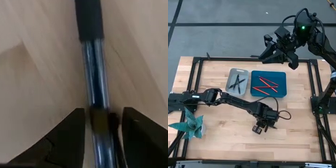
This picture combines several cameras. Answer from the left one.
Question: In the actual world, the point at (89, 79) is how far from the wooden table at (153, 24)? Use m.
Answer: The distance from the point at (89, 79) to the wooden table at (153, 24) is 0.039 metres.

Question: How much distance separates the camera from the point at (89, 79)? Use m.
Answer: Seen from the camera, the point at (89, 79) lies at a depth of 0.099 metres.

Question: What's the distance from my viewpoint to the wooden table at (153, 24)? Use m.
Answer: The wooden table at (153, 24) is at a depth of 0.105 metres.

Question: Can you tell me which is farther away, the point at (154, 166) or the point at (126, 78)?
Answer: Comparing the point at (154, 166) with the point at (126, 78), the object at greater depth is the point at (126, 78).

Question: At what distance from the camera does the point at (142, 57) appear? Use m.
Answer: From the lens, the point at (142, 57) is about 0.106 metres away.

